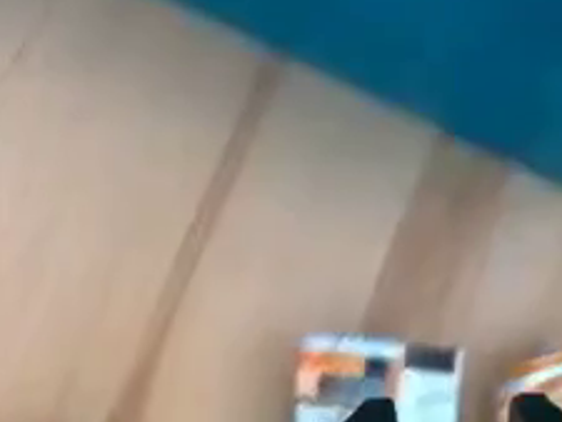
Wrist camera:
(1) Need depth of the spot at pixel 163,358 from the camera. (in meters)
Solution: Approximately 0.185 meters
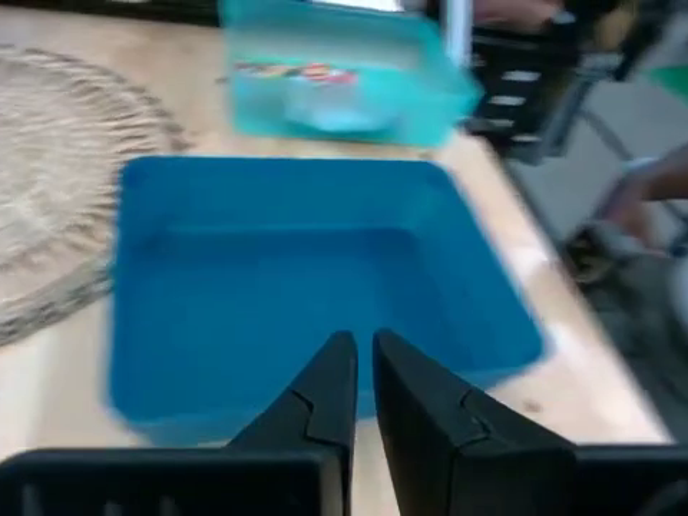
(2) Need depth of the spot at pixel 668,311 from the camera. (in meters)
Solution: Approximately 0.758 meters
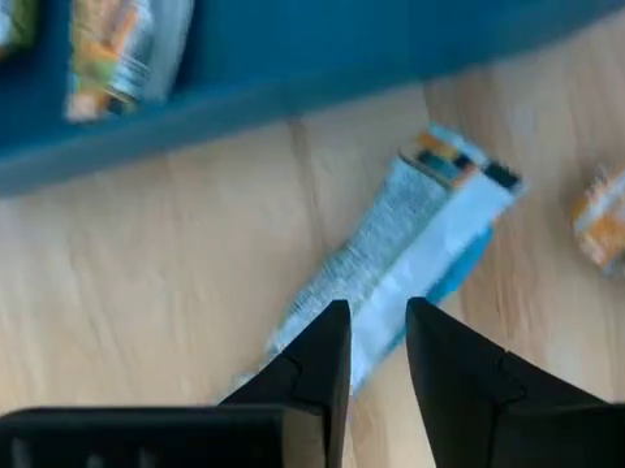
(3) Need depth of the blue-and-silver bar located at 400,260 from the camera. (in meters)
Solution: Approximately 0.122 meters
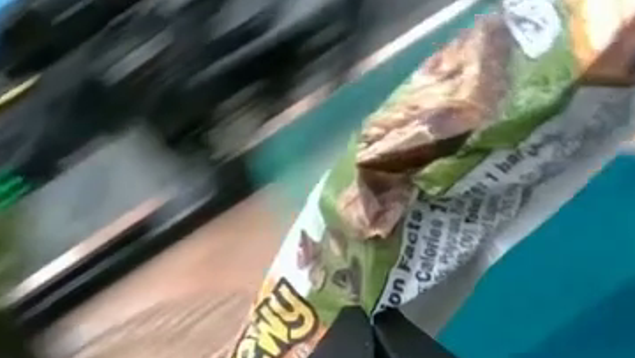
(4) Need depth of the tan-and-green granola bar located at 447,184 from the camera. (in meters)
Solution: Approximately 0.102 meters
